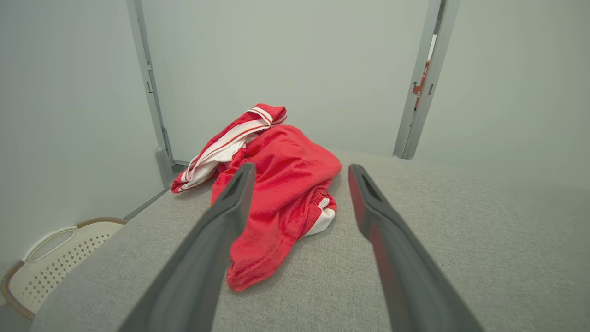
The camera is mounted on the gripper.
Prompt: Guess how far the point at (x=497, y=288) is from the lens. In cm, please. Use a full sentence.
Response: Looking through the camera, the point at (x=497, y=288) is about 22.5 centimetres away.

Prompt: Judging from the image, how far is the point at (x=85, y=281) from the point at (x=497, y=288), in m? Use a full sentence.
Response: In the real scene, the point at (x=85, y=281) and the point at (x=497, y=288) are separated by 0.443 metres, point to point.

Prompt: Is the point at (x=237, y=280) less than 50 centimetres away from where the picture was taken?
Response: yes

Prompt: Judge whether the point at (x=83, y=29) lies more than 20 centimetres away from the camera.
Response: yes

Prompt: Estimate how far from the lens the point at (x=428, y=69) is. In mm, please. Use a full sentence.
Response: The distance from the camera to the point at (x=428, y=69) is 687 millimetres.

